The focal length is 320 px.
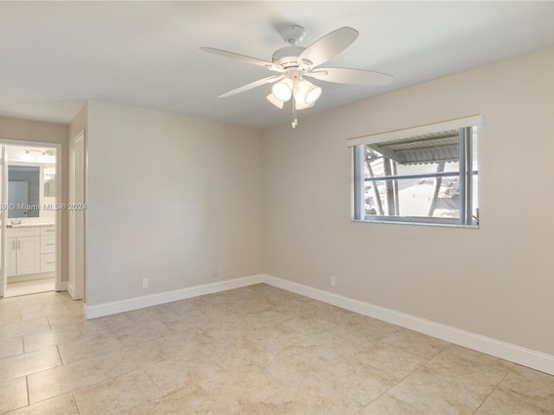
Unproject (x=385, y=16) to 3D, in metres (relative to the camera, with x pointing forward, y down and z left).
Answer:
(2.02, -1.21, -0.69)

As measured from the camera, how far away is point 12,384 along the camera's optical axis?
2.27 metres

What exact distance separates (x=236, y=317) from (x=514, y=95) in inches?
134

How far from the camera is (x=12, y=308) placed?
154 inches

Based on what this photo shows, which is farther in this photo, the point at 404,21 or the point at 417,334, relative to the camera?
the point at 417,334

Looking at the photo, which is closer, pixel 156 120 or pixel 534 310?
pixel 534 310

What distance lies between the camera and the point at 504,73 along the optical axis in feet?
8.79

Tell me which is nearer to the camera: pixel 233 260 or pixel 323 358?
pixel 323 358

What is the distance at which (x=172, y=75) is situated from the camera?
293 cm

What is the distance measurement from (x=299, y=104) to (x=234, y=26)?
2.19ft

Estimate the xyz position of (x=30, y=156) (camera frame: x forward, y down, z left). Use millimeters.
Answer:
(5579, -905, 4363)

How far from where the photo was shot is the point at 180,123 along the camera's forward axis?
430 cm

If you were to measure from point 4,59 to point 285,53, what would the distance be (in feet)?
7.75

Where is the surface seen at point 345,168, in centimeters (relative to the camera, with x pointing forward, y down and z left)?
(393, -49, -85)

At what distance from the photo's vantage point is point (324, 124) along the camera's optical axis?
4178 mm

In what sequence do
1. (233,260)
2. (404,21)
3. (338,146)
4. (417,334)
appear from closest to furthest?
1. (404,21)
2. (417,334)
3. (338,146)
4. (233,260)

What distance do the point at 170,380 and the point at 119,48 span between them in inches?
99.2

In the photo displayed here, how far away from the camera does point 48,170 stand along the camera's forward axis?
5749mm

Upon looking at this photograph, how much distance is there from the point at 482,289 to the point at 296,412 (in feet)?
6.45

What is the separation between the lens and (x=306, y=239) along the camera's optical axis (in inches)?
176

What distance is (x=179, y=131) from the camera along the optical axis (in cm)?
430

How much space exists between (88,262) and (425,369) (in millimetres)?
3541

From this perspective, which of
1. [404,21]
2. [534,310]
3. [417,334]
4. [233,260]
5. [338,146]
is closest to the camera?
[404,21]
